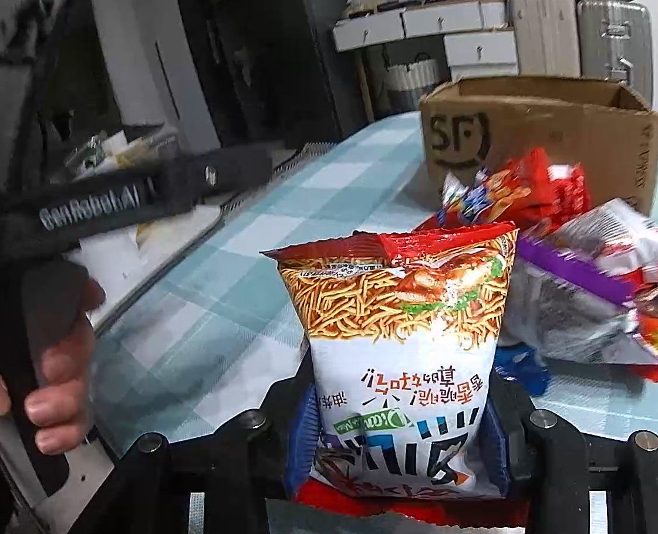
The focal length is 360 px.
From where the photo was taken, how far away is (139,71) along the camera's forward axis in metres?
3.03

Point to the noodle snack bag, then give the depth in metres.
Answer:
[400,339], 0.086 metres

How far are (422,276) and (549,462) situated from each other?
0.05 meters

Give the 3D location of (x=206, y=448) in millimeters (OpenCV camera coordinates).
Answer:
(-30, 41, 72)

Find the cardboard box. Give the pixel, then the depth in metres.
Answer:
(544,122), 0.239 metres

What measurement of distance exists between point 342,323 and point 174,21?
12.564ft

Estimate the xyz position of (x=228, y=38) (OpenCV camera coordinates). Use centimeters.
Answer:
(-89.8, -180.8, 241.1)

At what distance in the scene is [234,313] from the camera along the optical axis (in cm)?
31.3

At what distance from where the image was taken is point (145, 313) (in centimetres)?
35.8

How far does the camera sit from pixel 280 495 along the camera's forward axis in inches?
2.52

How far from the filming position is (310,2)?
5.932ft

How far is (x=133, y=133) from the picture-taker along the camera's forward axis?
180.0cm

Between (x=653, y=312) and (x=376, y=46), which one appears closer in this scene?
(x=653, y=312)

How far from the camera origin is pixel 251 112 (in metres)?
2.79

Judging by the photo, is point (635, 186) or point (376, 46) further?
point (376, 46)

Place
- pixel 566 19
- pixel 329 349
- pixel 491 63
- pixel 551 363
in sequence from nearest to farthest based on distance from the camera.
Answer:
1. pixel 329 349
2. pixel 551 363
3. pixel 566 19
4. pixel 491 63

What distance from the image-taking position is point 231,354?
0.889 feet

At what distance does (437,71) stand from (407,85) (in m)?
0.22

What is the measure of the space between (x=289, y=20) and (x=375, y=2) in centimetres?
58.2
